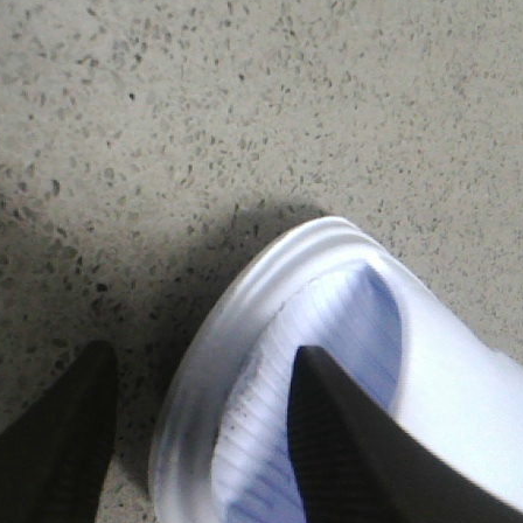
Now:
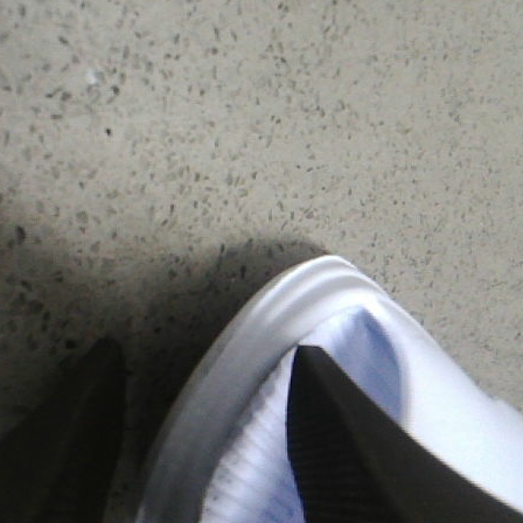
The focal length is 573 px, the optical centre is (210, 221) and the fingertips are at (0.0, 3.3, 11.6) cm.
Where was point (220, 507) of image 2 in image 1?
[229, 455]
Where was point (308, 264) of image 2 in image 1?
[313, 222]
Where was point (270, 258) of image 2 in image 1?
[281, 218]
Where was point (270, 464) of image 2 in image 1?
[274, 418]
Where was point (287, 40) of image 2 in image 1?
[296, 14]
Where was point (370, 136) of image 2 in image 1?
[376, 106]
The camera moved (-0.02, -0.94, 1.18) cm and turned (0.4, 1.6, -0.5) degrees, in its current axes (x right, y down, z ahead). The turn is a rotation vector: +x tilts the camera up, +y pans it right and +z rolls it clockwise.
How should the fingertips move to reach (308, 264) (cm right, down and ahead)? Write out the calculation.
Same point in image 1: (313, 222)
Lens distortion: small
Corrected for the turn = (313, 222) rotated by (-0.4, -1.6, 0.5) degrees = (297, 227)
Parallax in y = 227 - 264 = -37 px
Pixels from centre = 227 - 221 = 6 px
Depth = (focal length · move down - pixels from centre · move ahead) / parallax = (573 · (-0.94) - 6 · 1.18) / (-37) = (-538.62 - 7.08) / (-37) = -545.7 / (-37) = 14.7 cm
Right of the camera = (x - centre x) · depth / focal length = (308 - 210) · 14.7 / 573 = 2.5 cm
Down from the camera = (y - centre y) · depth / focal length = (264 - 221) · 14.7 / 573 = 1.1 cm
Offset = (right, down, depth) - fingertips = (2.5, 1.1, 14.7) - (0.0, 3.3, 11.6) = (2.5, -2.2, 3.1) cm
Would closing now pinch that exact spot? no
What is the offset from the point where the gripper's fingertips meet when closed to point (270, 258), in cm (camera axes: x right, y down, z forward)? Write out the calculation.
Same point in image 1: (281, 218)
Lens distortion: small
Corrected for the turn = (281, 218) rotated by (-0.4, -1.6, 0.5) degrees = (265, 223)
Parallax in y = 223 - 258 = -35 px
Pixels from centre = 223 - 221 = 2 px
Depth = (focal length · move down - pixels from centre · move ahead) / parallax = (573 · (-0.94) - 2 · 1.18) / (-35) = (-538.62 - 2.36) / (-35) = -540.98 / (-35) = 15.5 cm
Right of the camera = (x - centre x) · depth / focal length = (270 - 210) · 15.5 / 573 = 1.6 cm
Down from the camera = (y - centre y) · depth / focal length = (258 - 221) · 15.5 / 573 = 1.0 cm
Offset = (right, down, depth) - fingertips = (1.6, 1.0, 15.5) - (0.0, 3.3, 11.6) = (1.6, -2.3, 3.9) cm
Would closing now pinch that exact spot? no
